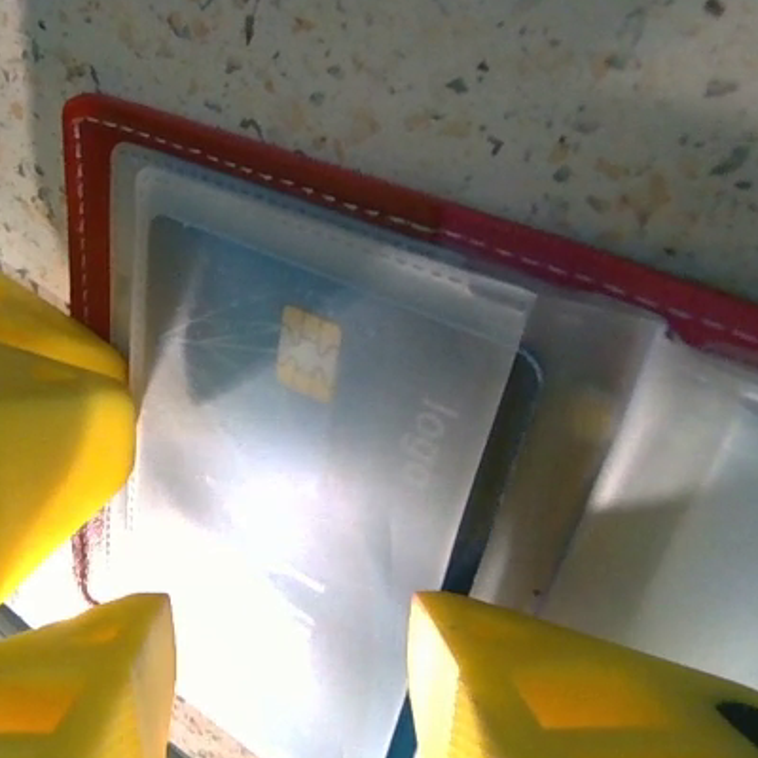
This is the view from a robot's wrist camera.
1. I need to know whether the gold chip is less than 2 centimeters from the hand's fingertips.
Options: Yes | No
No
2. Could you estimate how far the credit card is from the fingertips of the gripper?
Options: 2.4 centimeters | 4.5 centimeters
2.4 centimeters
